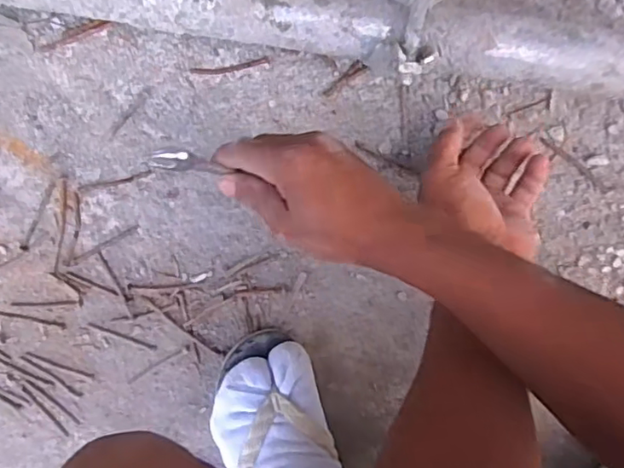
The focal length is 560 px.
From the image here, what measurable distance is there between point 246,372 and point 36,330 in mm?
217

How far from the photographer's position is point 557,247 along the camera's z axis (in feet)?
1.929

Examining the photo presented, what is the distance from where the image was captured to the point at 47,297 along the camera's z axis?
52.9 cm

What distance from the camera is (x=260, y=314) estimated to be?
1.839 ft

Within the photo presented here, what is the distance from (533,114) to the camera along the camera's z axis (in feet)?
1.830

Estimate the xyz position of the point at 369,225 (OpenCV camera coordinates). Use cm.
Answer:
(3.0, -0.6, 35.4)

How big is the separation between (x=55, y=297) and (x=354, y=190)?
0.343 meters

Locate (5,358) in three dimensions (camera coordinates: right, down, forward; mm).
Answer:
(-316, 130, 530)

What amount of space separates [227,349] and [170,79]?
0.269m

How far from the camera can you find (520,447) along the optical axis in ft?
1.151

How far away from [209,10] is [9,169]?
26.2 centimetres

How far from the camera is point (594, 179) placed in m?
0.577

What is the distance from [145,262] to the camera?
533 mm

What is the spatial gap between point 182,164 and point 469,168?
0.868ft

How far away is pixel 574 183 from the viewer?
57.6 centimetres

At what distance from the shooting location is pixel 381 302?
0.575 meters

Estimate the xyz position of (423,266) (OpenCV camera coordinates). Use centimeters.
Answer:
(5.9, 1.7, 35.1)

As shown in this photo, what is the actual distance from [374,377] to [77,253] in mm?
317
